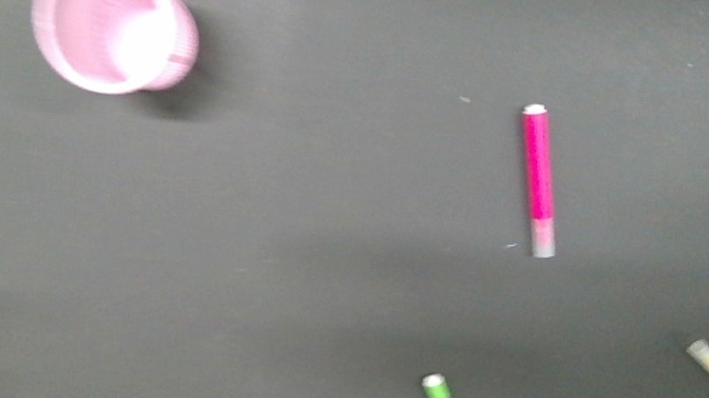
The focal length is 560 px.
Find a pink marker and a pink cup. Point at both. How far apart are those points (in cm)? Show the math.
Pink marker: at (533, 115), depth ~ 46.0 cm
Pink cup: at (116, 33), depth ~ 45.7 cm
Offset in the image plane ~ 35.3 cm
Depth offset = 46.0 - 45.7 = 0.3 cm
Straight-line distance = sqrt(offset in the image plane**2 + depth offset**2) = sqrt(35.3**2 + 0.3**2) = 35.3 cm
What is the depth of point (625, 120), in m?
0.464
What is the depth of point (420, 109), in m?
0.470
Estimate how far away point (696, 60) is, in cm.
44.8
